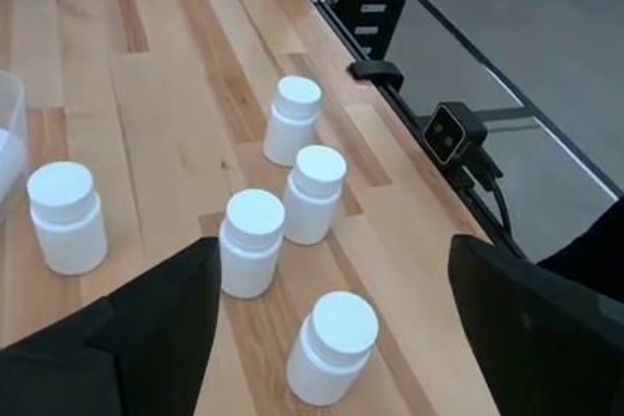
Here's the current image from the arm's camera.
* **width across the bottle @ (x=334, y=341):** 38 millimeters
